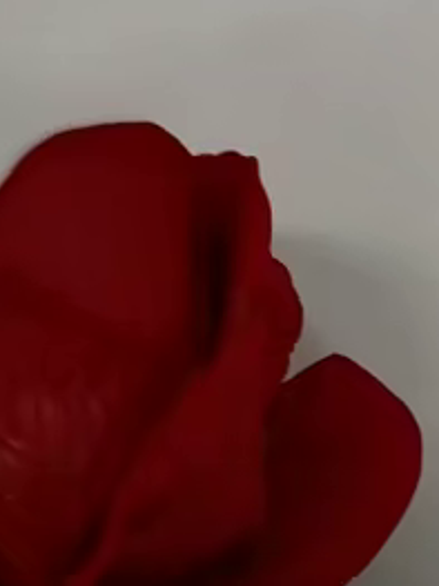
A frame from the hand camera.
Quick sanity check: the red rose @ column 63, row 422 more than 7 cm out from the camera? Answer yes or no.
Yes.
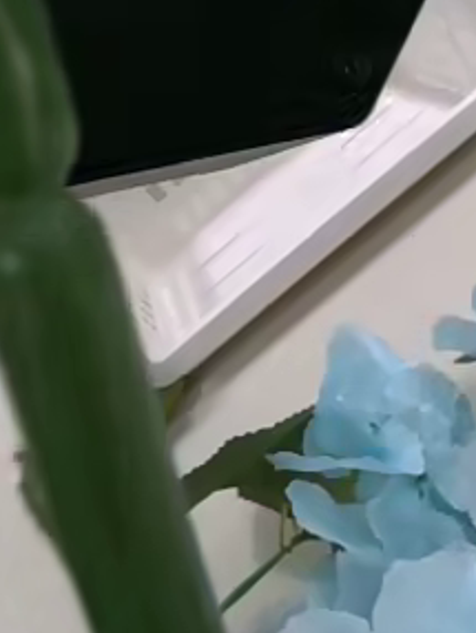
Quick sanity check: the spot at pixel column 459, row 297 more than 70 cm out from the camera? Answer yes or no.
No.
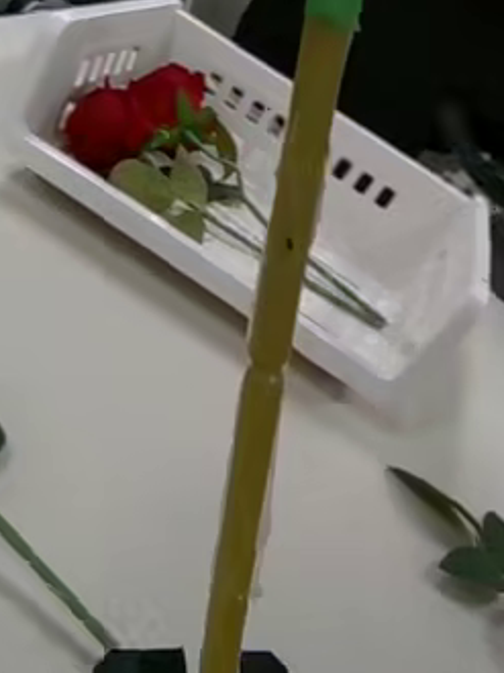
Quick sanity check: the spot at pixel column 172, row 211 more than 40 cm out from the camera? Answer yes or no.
Yes.
